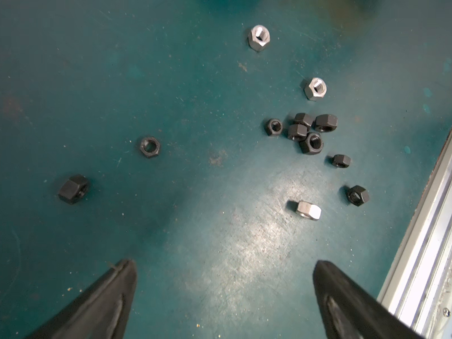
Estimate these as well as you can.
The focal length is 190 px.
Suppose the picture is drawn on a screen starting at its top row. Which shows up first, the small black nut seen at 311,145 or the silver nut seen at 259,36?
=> the silver nut
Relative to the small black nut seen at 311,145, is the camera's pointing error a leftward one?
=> yes
